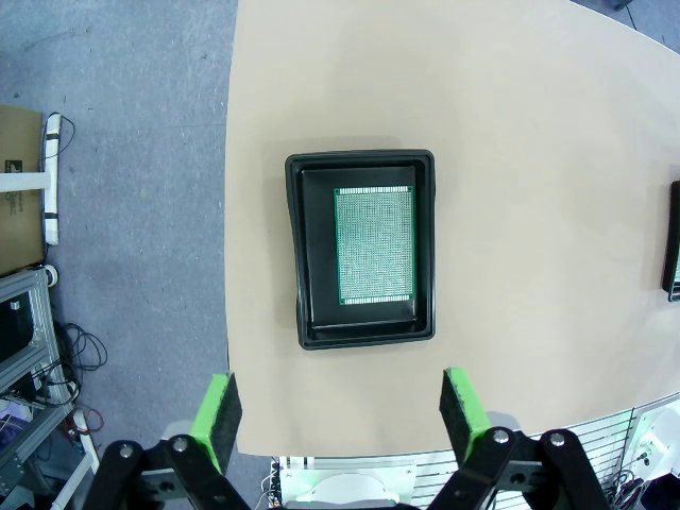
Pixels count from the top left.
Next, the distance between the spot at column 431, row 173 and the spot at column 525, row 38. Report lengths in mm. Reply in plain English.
The spot at column 431, row 173 and the spot at column 525, row 38 are 219 mm apart.
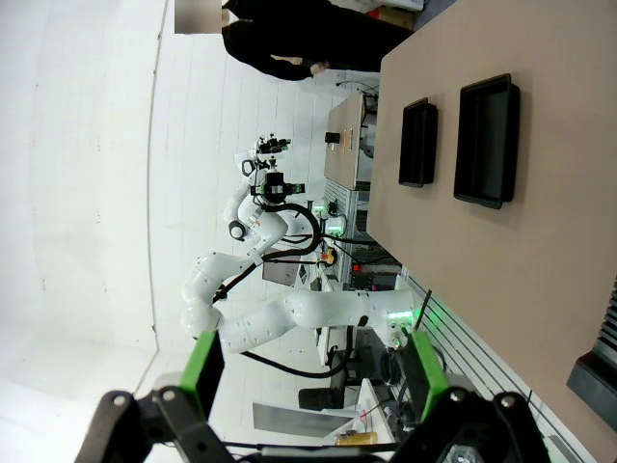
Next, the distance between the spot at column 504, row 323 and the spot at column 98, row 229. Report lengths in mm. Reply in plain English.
The spot at column 504, row 323 and the spot at column 98, row 229 are 3877 mm apart.
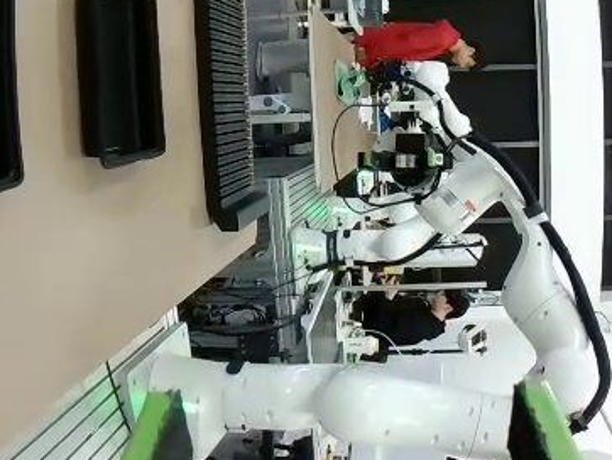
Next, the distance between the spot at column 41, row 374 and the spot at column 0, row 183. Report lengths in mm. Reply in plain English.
The spot at column 41, row 374 and the spot at column 0, row 183 are 179 mm apart.
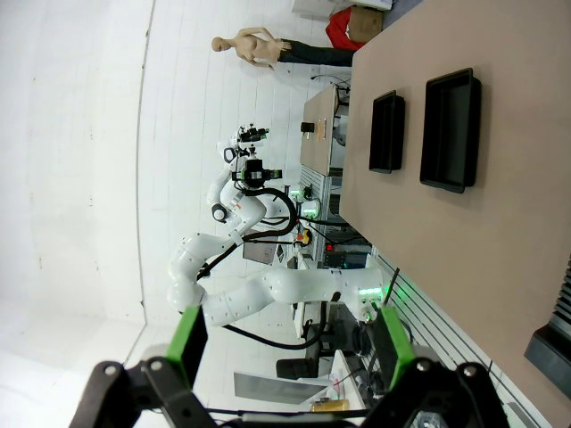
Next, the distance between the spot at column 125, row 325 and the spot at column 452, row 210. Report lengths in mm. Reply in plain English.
The spot at column 125, row 325 and the spot at column 452, row 210 are 4188 mm apart.
